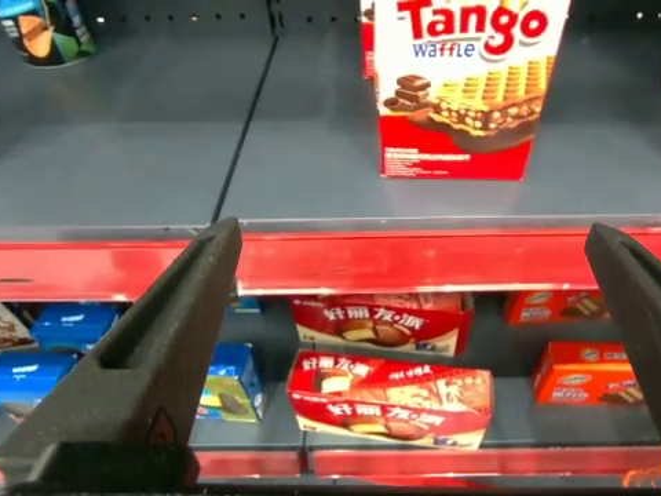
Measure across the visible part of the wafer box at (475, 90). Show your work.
Actual size ≈ 9.7 cm
Edge pixels: (376, 90), (547, 90)
Size in the image = 547 - 376 = 171 px
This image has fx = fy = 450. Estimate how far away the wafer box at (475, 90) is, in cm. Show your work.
Depth = focal length · actual size / size in the image = 450 · 9.7 / 171 = 25.5 cm
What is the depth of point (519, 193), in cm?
29.5
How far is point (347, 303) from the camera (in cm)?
60.2
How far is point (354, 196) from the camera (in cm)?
29.5
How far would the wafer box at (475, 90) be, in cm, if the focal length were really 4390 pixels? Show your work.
Depth = focal length · actual size / size in the image = 4390 · 9.7 / 171 = 249.0 cm
